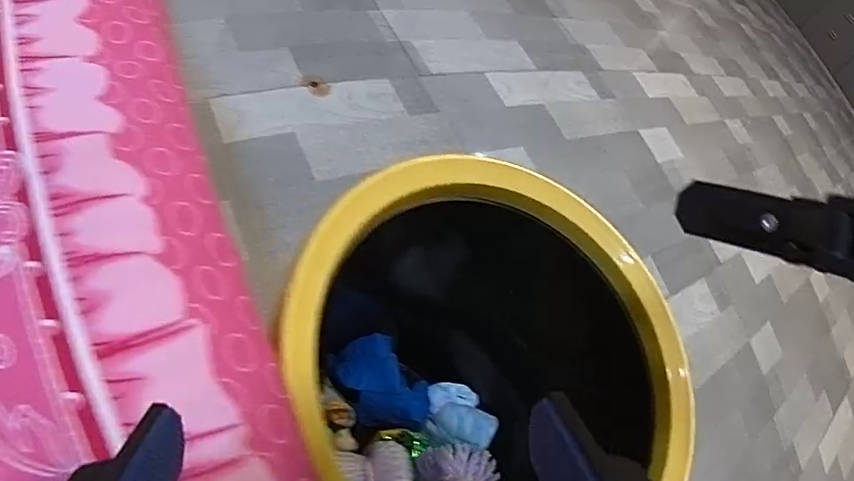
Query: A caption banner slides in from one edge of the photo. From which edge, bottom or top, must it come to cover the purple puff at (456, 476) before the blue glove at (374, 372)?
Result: bottom
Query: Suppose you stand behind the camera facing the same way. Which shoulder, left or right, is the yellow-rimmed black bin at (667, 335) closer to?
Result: right
